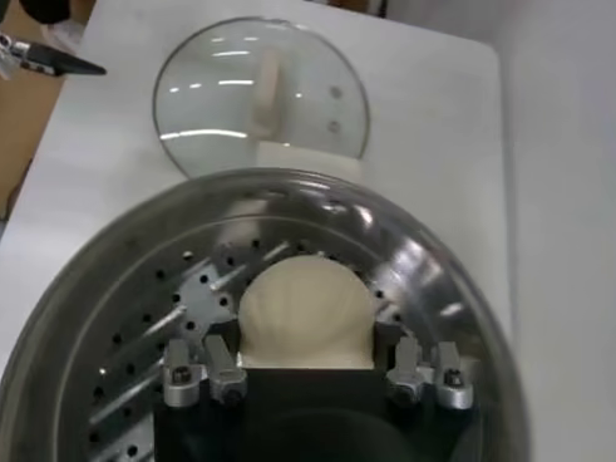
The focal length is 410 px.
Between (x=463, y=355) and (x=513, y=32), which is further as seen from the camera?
(x=513, y=32)

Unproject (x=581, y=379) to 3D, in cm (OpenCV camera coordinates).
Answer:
(26.5, 14.5, 41.2)

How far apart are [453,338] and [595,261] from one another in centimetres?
23.8

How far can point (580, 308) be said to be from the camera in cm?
43.2

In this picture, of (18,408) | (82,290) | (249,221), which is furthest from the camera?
(249,221)

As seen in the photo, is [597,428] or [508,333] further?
[508,333]

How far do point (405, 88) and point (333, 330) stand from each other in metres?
0.49

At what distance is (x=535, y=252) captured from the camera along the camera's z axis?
51.2 cm

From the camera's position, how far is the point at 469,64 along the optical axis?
644 millimetres

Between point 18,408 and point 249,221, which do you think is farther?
point 249,221

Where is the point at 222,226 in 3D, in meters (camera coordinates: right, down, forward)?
(-0.068, -0.003, 0.324)

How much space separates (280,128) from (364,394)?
1.428 feet

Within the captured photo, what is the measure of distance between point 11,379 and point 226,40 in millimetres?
508

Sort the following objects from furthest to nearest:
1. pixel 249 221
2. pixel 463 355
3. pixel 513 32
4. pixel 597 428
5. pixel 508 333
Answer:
pixel 513 32
pixel 508 333
pixel 597 428
pixel 249 221
pixel 463 355

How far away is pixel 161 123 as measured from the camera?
20.21 inches

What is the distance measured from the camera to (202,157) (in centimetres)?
50.8

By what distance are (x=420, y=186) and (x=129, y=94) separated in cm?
39.9

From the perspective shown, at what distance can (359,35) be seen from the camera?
623 mm

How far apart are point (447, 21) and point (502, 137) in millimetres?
451

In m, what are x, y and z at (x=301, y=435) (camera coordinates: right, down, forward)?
(-0.002, 0.062, 0.124)

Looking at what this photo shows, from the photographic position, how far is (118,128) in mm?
501

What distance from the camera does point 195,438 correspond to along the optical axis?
0.409ft

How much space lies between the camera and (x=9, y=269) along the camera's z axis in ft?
1.39
